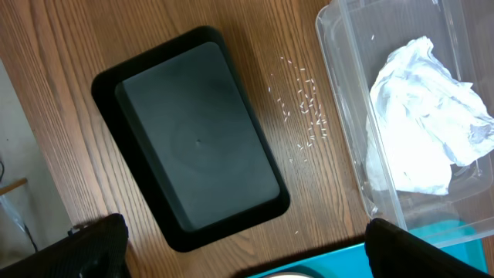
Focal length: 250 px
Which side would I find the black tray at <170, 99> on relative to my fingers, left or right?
Left
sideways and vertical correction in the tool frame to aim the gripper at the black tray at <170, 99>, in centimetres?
Left 11.1 cm, then down 3.5 cm
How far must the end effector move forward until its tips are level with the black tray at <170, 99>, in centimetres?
28.0 cm
